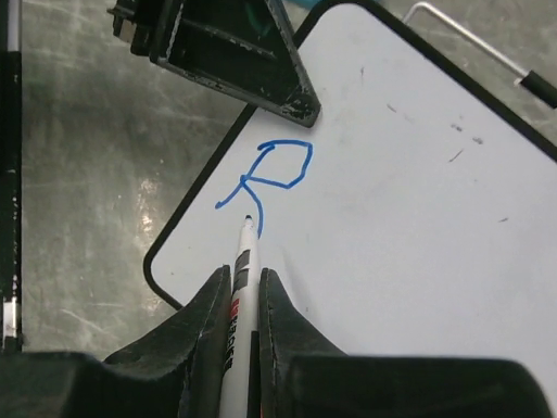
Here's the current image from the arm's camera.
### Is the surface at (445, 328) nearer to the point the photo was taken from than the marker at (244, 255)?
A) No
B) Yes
A

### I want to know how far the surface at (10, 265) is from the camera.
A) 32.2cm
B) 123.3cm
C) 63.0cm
A

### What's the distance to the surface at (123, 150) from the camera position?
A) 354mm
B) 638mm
A

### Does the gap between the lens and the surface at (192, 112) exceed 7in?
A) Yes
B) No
A

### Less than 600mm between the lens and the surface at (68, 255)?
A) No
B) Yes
B

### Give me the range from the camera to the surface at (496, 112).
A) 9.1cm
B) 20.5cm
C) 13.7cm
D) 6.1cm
B

